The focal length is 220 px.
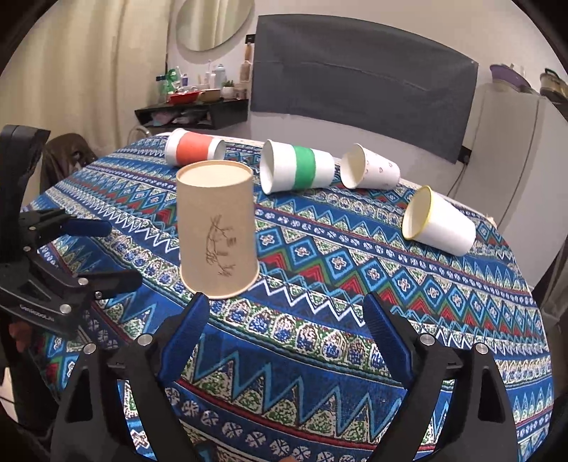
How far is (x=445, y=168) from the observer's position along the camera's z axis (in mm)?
866

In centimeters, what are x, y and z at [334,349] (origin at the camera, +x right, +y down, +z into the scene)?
(3.6, 8.0, 13.7)

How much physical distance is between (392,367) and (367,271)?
13.7 cm

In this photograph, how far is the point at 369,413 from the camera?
0.321 feet

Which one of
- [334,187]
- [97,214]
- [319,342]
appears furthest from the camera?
[334,187]

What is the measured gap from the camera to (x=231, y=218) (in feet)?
0.43

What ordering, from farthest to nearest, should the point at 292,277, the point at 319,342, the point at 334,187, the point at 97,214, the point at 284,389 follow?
1. the point at 334,187
2. the point at 97,214
3. the point at 292,277
4. the point at 319,342
5. the point at 284,389

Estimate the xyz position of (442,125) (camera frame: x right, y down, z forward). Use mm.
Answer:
(785, -544, 754)

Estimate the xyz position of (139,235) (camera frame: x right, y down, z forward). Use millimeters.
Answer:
(-158, -2, 204)

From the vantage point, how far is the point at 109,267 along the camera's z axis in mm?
163

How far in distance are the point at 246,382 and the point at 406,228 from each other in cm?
26.2

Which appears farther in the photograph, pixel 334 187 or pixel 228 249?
pixel 334 187

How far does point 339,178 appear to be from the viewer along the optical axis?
375 mm

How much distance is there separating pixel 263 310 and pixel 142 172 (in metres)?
0.35

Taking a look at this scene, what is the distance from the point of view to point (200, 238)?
0.13 m

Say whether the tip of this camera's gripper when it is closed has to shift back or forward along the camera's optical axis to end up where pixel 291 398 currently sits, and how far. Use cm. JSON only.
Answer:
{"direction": "back", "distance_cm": 2.2}

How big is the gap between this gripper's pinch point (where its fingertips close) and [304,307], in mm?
41

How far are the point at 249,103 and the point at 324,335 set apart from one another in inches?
49.33

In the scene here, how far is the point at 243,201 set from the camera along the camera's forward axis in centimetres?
13.3

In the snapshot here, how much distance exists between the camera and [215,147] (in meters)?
0.32

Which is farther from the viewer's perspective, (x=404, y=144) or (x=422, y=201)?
(x=404, y=144)

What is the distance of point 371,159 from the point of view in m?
0.30

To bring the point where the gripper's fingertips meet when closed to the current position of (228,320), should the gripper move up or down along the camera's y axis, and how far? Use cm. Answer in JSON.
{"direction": "down", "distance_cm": 2.5}

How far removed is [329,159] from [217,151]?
18.1 centimetres

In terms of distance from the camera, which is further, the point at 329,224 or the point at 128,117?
the point at 128,117

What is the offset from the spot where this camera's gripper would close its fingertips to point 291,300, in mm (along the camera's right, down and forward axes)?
(6, 13, 37)

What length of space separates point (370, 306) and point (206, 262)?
10.6 cm
